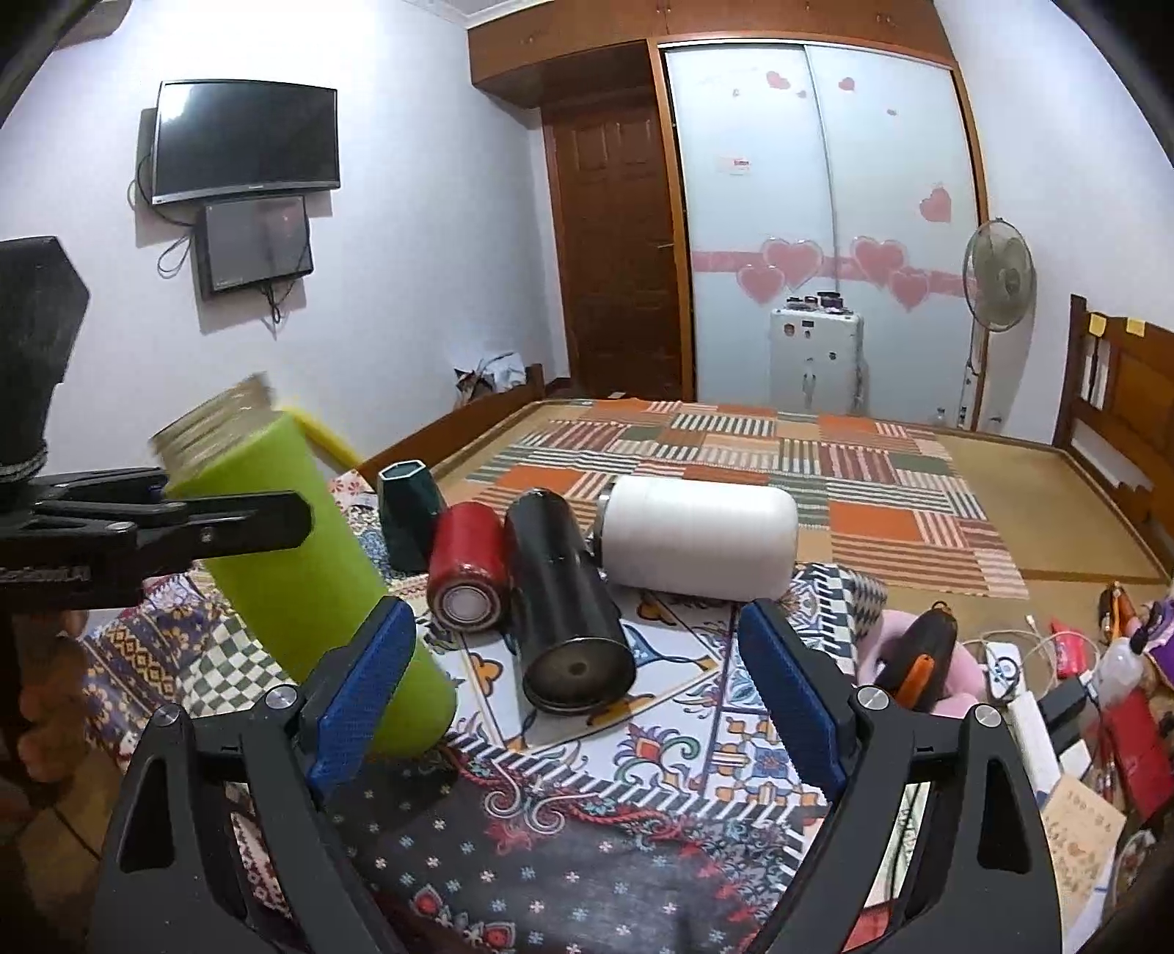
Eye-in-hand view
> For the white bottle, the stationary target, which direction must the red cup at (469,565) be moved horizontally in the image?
right
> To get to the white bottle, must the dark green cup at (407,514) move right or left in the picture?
right
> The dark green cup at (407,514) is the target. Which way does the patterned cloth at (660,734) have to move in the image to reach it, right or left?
left
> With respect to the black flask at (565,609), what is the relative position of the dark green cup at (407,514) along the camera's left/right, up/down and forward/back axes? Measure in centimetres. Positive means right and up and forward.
(-14.2, 4.2, 14.5)
